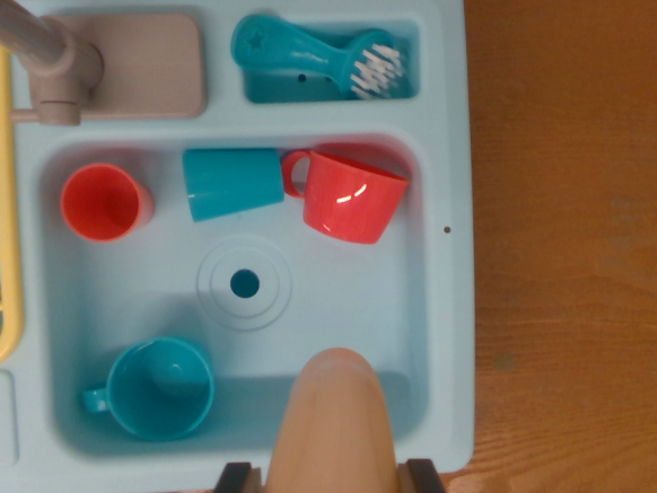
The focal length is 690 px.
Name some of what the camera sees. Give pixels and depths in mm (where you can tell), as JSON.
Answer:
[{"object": "teal brush", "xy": [315, 54], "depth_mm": 363}, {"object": "peach-coloured detergent bottle", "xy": [332, 425]}, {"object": "red mug", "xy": [351, 194], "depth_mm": 372}, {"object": "wooden table", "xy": [575, 244], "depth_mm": 466}, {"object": "drain", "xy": [245, 283], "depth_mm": 424}, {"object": "teal cup", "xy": [233, 183], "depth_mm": 385}]

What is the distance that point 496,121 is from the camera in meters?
0.456

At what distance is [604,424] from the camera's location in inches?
18.88

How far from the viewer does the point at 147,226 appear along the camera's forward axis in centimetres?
41.6

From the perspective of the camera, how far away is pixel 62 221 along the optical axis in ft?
1.237

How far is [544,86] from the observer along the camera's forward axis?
456 millimetres

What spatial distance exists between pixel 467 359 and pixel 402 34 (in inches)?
6.98

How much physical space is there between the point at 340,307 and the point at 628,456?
0.772 feet

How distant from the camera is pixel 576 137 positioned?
460mm

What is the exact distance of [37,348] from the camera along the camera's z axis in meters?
0.360

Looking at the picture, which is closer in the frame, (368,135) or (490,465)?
(368,135)

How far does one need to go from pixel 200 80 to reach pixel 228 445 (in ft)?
0.628

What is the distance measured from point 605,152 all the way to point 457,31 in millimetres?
163

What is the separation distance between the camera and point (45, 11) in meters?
0.349

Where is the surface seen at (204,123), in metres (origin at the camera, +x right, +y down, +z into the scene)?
(-0.063, -0.063, 0.355)

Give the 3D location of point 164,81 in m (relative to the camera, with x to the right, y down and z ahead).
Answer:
(-0.080, -0.080, 0.337)

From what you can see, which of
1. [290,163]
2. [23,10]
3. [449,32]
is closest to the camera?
[23,10]

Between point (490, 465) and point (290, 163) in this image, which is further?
point (490, 465)
